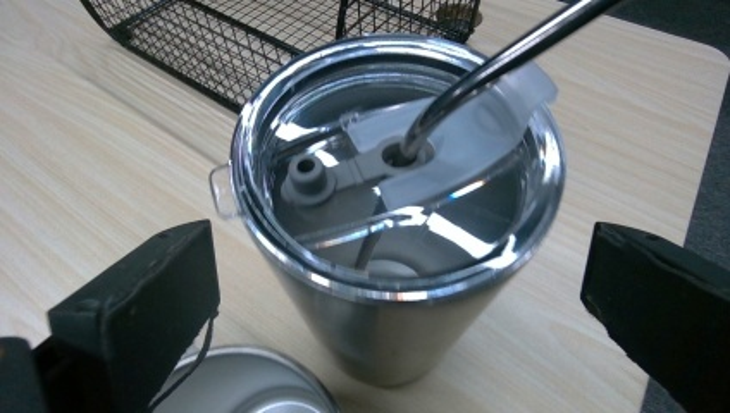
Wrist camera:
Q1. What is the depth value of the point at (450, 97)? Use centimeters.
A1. 9.1 centimeters

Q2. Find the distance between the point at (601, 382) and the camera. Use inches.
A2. 8.3 inches

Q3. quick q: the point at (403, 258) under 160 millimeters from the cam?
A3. yes

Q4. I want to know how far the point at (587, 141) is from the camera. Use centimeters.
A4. 30.1 centimeters

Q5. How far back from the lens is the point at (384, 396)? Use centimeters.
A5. 21.0 centimeters

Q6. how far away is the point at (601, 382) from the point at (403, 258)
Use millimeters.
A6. 189 millimeters

